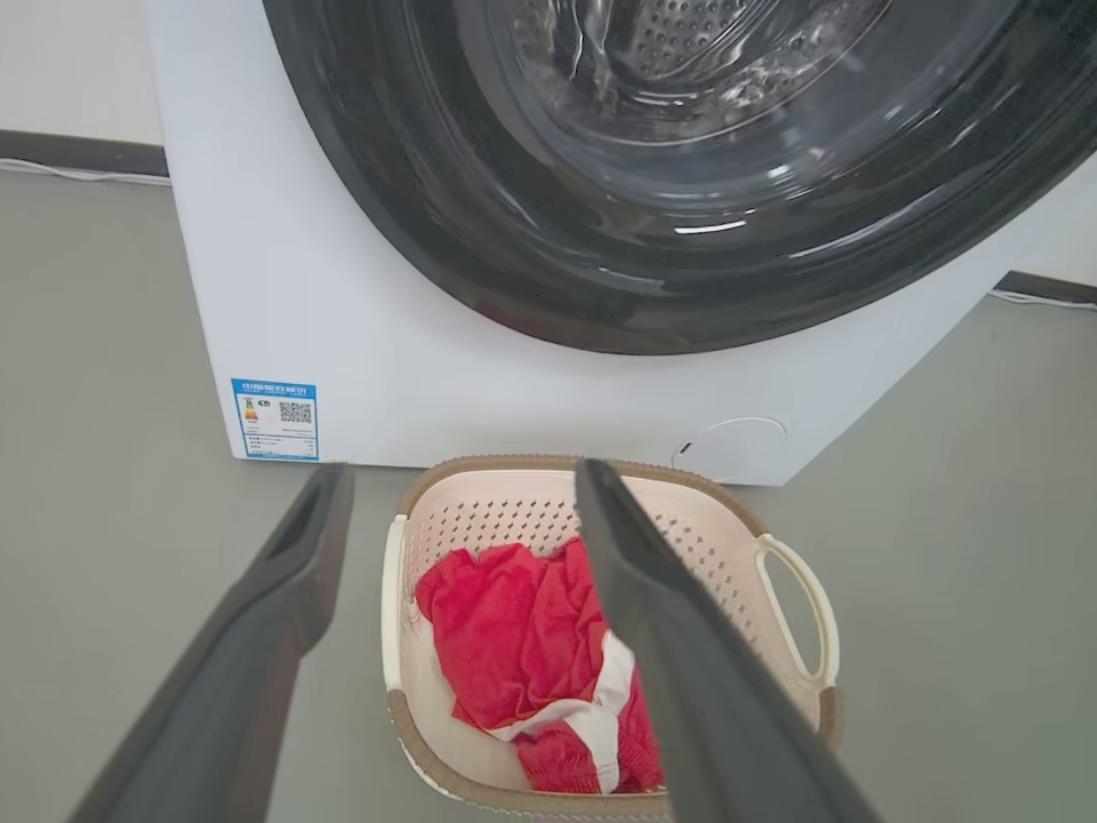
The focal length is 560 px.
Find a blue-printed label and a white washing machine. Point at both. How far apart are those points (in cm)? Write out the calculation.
Blue-printed label: pixel (273, 404), depth ≈ 47.6 cm
White washing machine: pixel (593, 226), depth ≈ 35.3 cm
Offset in the image plane ≈ 27.1 cm
Depth offset = 47.6 - 35.3 = 12.3 cm
Distance = √(offset in the image plane² + depth offset²) = √(27.1² + 12.3²) = 29.8 cm
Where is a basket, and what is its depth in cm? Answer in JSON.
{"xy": [487, 501], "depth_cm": 44.8}
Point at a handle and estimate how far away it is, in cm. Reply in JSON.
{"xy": [771, 546], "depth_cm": 41.8}
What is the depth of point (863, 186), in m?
0.336
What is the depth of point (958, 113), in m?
0.306
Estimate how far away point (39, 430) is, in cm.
54.1
